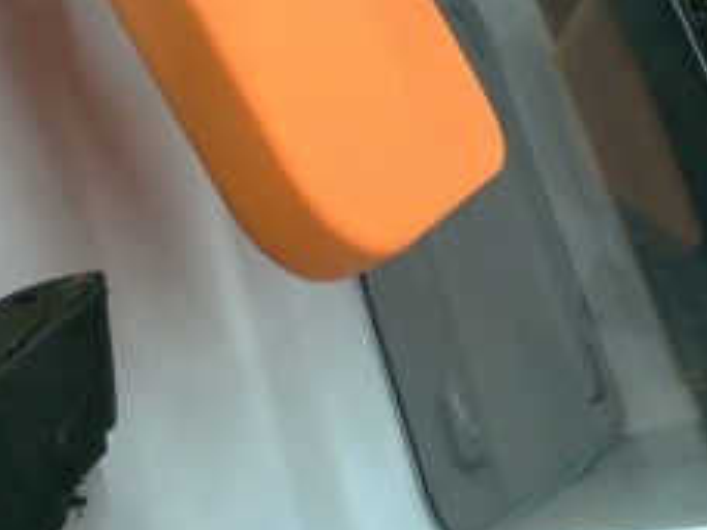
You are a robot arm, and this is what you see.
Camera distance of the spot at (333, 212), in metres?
0.077 m or so.

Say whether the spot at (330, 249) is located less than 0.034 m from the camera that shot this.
no

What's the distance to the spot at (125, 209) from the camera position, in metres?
About 0.137 m.

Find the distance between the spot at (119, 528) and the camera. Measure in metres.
Maybe 0.114 m.

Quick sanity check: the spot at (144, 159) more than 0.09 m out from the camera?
yes

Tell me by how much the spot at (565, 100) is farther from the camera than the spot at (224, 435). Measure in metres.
0.271 m, approximately.

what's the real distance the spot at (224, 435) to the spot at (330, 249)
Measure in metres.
0.072 m

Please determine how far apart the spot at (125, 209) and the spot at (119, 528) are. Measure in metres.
I'd say 0.060 m.

